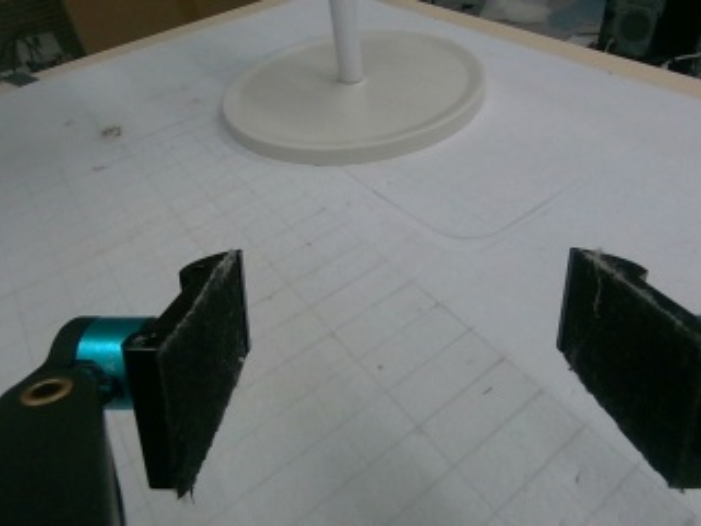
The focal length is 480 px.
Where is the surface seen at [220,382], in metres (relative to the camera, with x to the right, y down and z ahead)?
(-0.024, 0.022, 0.089)

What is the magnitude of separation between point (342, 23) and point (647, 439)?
13.35 inches

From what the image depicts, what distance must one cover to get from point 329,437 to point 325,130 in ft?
0.702

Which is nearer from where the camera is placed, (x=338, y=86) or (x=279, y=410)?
(x=279, y=410)

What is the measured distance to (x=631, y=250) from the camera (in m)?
0.231

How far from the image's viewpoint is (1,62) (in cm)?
182.6

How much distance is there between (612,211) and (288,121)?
219mm

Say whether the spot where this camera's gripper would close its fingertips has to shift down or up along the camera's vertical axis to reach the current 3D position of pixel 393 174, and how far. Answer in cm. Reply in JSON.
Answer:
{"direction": "up", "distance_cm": 6.2}

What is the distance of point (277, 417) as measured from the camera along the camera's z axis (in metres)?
0.190

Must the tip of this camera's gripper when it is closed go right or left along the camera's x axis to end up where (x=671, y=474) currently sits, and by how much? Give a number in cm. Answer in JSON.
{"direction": "right", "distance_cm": 3.9}

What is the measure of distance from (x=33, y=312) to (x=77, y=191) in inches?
4.36

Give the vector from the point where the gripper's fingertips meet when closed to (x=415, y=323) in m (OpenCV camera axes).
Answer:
(0.019, 0.021, 0.103)

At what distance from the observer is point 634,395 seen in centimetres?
7.9

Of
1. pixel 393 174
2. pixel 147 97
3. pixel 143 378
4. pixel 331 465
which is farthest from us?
pixel 147 97

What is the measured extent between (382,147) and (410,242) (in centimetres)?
8.4

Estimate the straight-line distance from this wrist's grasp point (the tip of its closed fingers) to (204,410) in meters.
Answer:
0.050

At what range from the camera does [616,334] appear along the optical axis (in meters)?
0.084

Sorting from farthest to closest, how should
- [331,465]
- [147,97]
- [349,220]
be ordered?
[147,97]
[349,220]
[331,465]

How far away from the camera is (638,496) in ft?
0.508

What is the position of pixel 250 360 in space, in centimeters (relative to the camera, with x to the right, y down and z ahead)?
(-4.4, 4.3, 21.1)

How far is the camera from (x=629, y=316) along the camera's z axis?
0.080 meters

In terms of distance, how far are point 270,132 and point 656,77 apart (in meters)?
0.291

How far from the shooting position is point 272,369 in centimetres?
20.7

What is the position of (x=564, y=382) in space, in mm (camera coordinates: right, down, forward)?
(84, 47, 187)

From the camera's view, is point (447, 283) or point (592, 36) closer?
point (447, 283)

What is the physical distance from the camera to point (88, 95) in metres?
0.445

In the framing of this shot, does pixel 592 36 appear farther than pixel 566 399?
Yes
